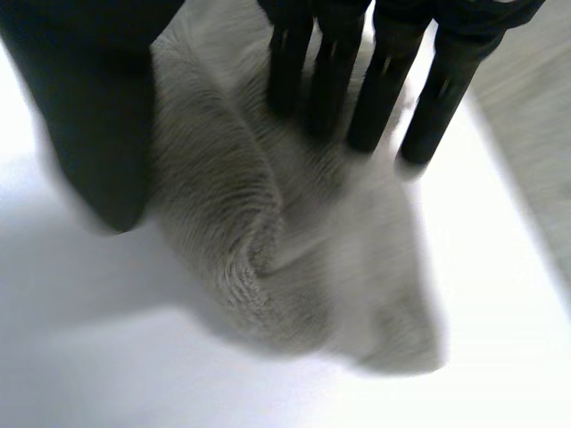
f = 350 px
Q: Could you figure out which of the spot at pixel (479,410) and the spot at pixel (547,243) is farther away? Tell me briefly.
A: It's the spot at pixel (547,243).
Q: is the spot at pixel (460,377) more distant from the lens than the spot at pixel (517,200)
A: no
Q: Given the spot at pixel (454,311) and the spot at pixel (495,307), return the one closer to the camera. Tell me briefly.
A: That's the spot at pixel (454,311).
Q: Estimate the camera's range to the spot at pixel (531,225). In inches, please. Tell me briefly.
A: Roughly 22.4 in from the viewpoint.
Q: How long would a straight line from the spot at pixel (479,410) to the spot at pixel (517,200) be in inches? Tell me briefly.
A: It's about 17.4 in.
